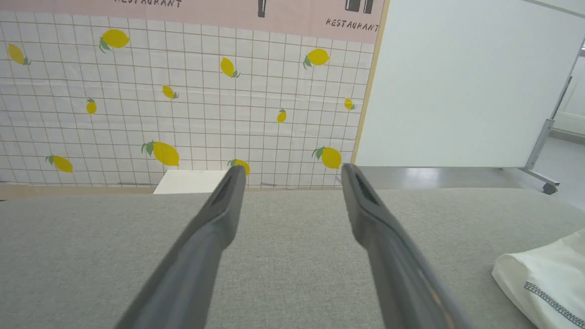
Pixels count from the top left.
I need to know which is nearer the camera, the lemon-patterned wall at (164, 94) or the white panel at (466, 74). The lemon-patterned wall, I think.
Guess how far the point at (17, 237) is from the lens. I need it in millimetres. Roughly 265 millimetres from the viewpoint.
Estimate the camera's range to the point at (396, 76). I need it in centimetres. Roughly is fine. Around 106 centimetres.
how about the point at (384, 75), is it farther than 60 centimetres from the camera Yes
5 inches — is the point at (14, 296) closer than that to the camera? No
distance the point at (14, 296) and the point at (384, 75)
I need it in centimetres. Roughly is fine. About 118 centimetres.
